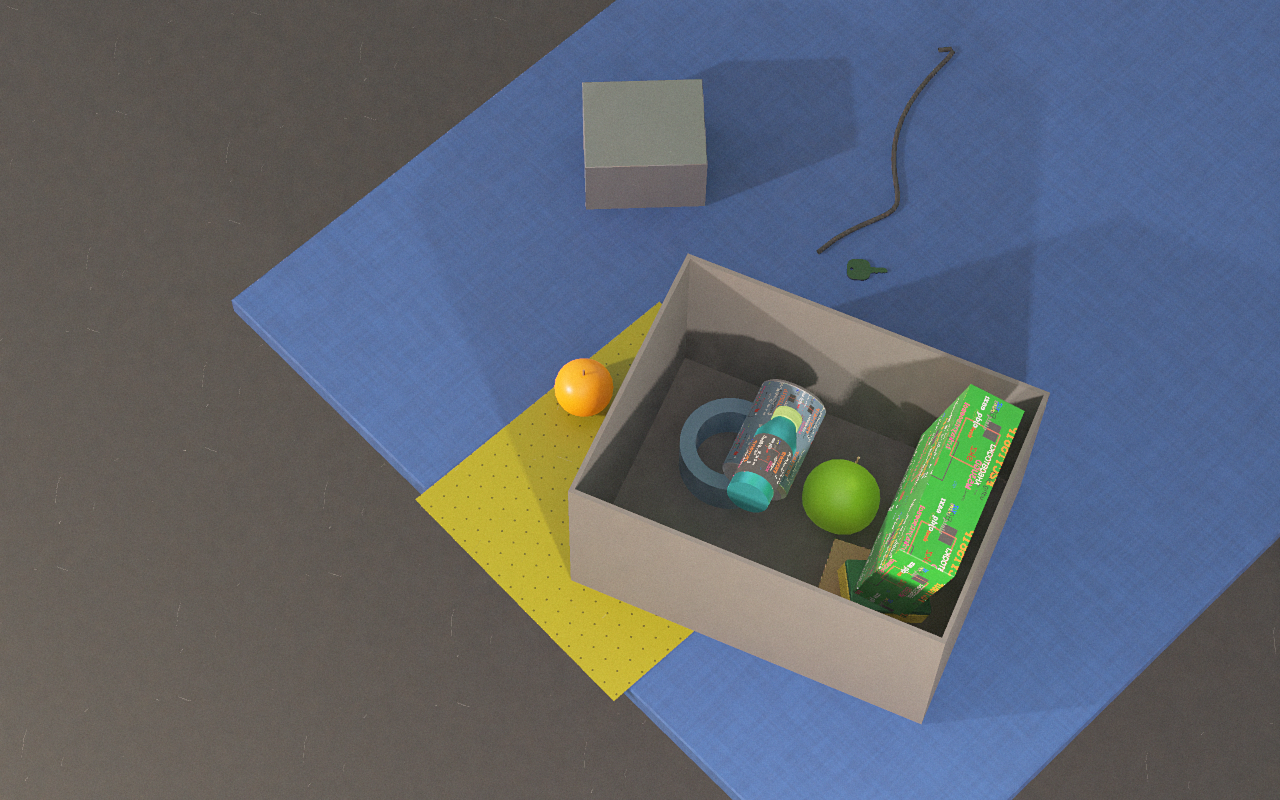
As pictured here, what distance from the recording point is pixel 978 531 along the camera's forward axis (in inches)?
112.52

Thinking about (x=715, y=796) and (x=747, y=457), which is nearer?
(x=747, y=457)

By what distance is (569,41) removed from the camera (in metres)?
3.15

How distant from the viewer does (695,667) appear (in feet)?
9.14

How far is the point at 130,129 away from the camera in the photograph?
12.810 feet

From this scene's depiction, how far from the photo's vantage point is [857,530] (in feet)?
9.24

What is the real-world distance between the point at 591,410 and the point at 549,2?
4.229ft

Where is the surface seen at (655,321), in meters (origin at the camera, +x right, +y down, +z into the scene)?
(0.016, -0.081, 2.725)

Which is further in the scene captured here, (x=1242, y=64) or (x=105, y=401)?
(x=105, y=401)

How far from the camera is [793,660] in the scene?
2759mm

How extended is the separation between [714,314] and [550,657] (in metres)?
0.84

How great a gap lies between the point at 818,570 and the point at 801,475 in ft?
0.37

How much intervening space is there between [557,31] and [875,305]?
116.4 cm

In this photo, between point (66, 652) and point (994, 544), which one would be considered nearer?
point (994, 544)

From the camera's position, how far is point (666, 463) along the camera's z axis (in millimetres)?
2892

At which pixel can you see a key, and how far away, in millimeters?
(862, 269), 3008 millimeters

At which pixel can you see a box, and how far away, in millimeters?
(939, 502), 2597 millimeters

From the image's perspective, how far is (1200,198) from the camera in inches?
120.46

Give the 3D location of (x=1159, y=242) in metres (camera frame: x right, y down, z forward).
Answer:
(0.593, -0.180, 3.032)
